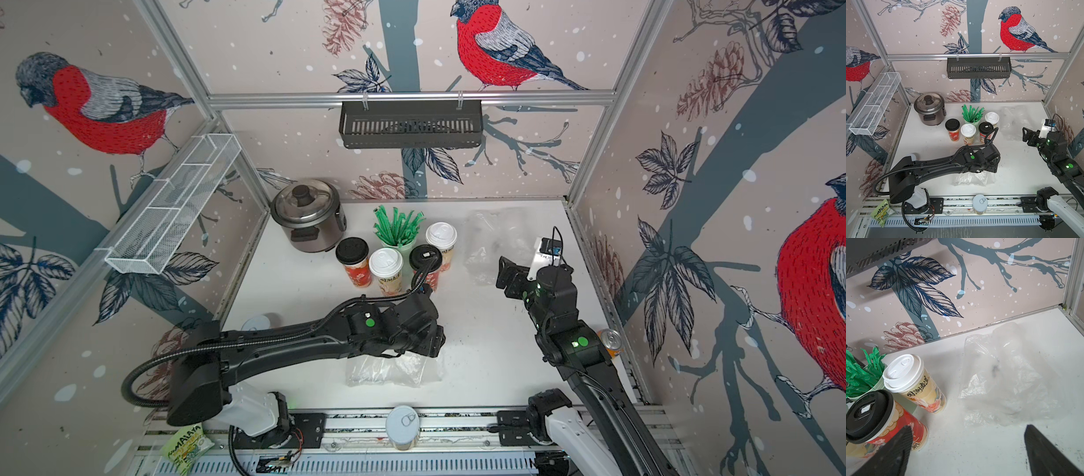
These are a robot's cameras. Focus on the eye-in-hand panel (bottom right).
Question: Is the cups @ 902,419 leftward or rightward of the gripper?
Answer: left

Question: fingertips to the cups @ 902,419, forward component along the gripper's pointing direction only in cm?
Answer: 12.6 centimetres

